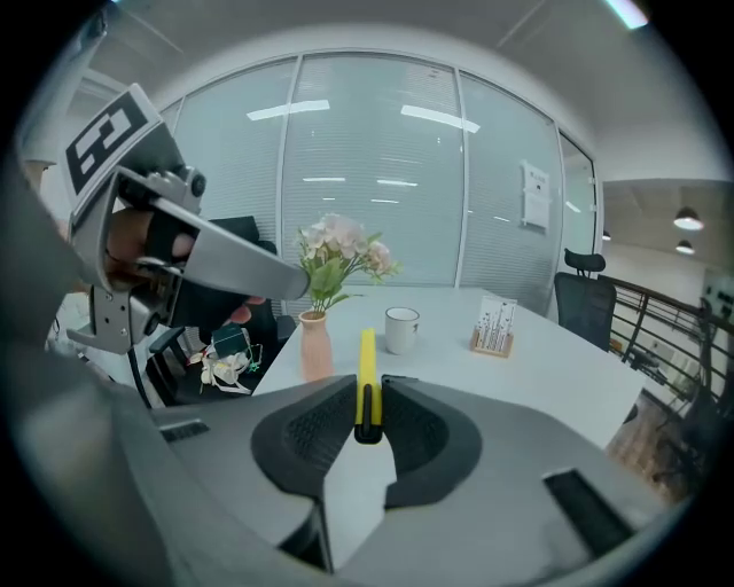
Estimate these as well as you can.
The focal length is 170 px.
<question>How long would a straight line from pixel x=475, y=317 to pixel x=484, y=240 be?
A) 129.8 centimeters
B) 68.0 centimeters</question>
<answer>B</answer>
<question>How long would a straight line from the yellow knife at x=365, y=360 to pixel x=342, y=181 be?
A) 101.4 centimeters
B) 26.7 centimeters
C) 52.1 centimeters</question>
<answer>A</answer>
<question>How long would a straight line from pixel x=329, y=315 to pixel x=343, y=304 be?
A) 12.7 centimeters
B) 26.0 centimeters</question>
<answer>A</answer>
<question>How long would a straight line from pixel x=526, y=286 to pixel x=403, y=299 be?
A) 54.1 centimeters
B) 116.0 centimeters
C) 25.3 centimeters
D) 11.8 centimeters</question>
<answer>B</answer>
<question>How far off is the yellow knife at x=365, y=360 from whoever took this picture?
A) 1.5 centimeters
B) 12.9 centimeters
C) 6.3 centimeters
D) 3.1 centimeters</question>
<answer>B</answer>
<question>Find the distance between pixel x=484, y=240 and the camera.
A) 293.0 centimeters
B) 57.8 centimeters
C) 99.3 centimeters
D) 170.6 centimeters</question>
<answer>C</answer>
